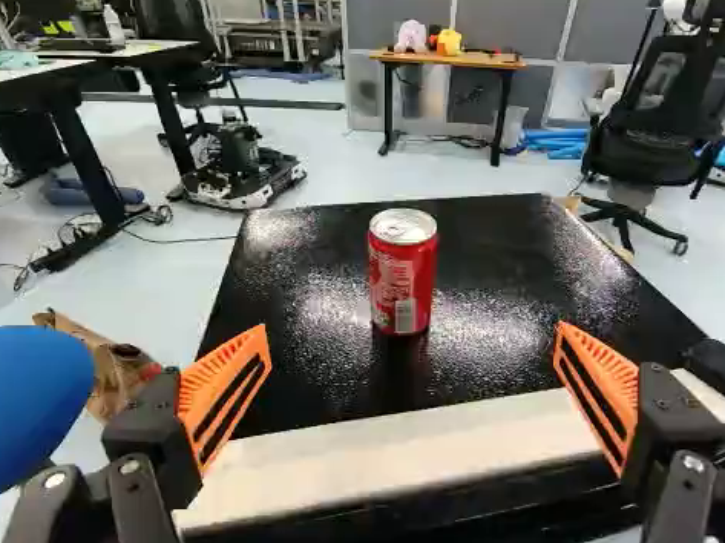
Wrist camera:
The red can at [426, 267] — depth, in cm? Roughly 29.9 cm from the viewpoint.
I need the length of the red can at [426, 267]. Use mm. Estimated 113 mm.
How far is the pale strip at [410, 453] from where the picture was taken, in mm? 251 mm or so.
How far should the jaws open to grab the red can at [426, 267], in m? I'd estimate 0.056 m.
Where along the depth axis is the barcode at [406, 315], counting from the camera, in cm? It's 32.0 cm away.
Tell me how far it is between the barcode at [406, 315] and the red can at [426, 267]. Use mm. Roughly 50 mm in a straight line.
